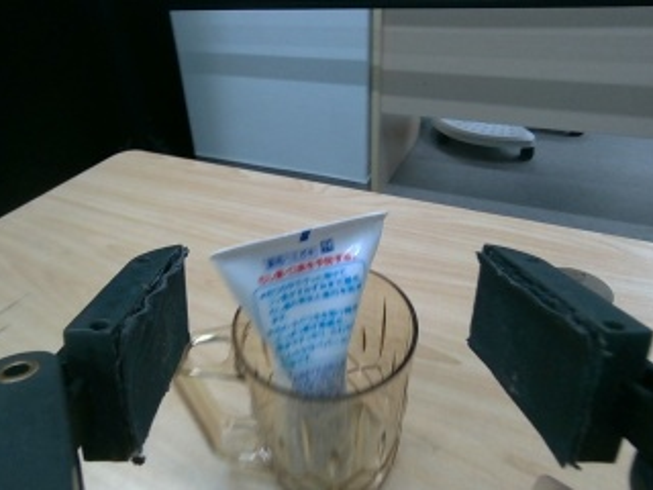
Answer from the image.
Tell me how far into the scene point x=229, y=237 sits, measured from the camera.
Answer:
Approx. 41.3 cm
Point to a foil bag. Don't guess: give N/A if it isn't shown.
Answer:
N/A
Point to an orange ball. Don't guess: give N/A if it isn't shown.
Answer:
N/A
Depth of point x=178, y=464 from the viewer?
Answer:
Approx. 23.7 cm
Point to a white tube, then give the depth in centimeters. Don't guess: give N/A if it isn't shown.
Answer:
x=311, y=301, 15.0 cm
